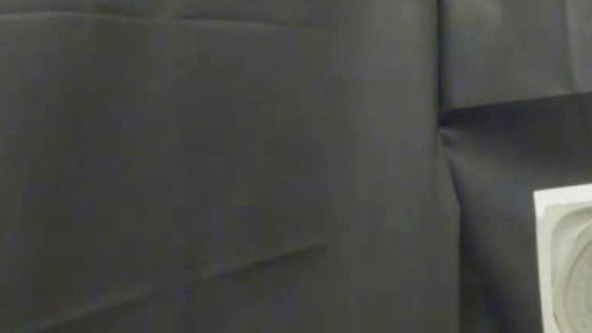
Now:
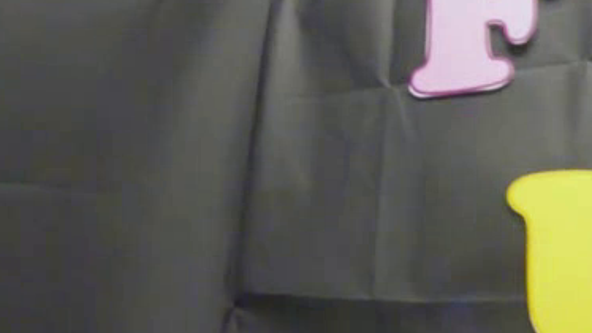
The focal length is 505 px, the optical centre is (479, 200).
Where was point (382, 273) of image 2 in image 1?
[578, 70]
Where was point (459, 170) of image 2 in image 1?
out of view
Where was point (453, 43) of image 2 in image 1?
out of view
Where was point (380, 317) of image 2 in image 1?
[583, 114]
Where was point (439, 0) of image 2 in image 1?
out of view
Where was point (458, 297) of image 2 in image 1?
out of view
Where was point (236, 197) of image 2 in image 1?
[431, 35]
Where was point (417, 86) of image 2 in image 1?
out of view
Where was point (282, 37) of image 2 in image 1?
out of view
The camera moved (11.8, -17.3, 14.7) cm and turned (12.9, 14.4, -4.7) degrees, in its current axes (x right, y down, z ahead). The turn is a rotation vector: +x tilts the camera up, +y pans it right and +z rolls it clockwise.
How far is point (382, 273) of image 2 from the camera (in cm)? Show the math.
Same point in image 1: (578, 70)
Lens distortion: too large to triangulate
Depth ≈ 78.0 cm
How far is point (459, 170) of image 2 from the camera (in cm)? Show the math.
Same point in image 1: out of view, so can't triangulate
Depth ≈ 78.2 cm
